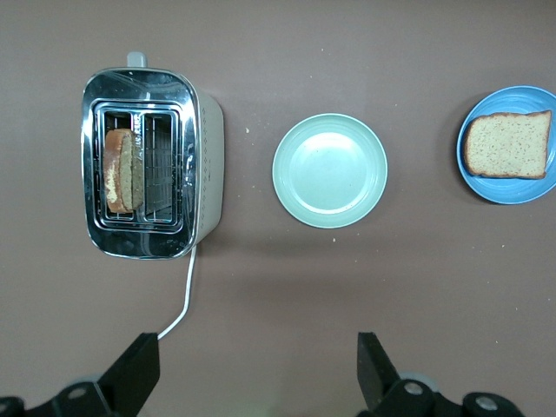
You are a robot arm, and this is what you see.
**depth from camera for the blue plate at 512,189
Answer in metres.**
0.591 metres from the camera.

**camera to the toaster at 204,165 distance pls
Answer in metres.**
The toaster at 204,165 sits about 0.462 metres away.

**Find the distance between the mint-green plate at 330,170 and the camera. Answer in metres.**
That's 0.600 metres.

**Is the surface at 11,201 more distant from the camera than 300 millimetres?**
yes

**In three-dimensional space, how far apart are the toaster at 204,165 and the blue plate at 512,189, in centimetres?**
That's roughly 53.3 centimetres.

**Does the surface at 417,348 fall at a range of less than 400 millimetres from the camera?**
no

